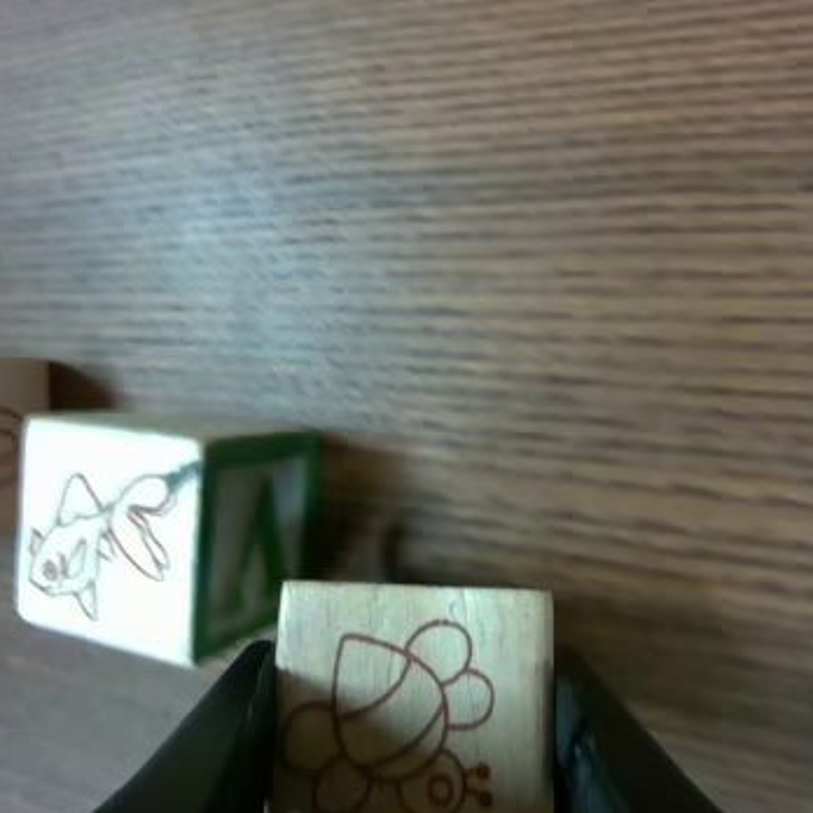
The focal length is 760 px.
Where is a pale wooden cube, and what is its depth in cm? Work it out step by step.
Position in the image: (414, 664)
Opposite edges: (279, 701), (550, 709)
Size in the image = √((550 − 279)² + (709 − 701)²) = 271 px
Real size ≈ 2.9 cm
Distance from the camera = focal length × real size ÷ size in the image = 760 × 2.9 ÷ 271 = 8.1 cm
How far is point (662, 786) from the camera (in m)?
0.061
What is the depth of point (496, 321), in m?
0.110
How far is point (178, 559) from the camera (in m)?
0.094
